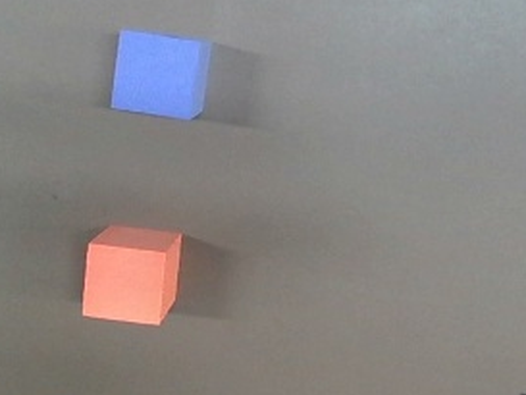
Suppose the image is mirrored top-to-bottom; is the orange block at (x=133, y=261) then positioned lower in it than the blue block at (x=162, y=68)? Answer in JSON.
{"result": "no"}
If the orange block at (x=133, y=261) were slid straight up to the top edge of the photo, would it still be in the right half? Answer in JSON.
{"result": "no"}
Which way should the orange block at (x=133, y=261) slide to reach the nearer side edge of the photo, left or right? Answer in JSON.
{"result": "left"}
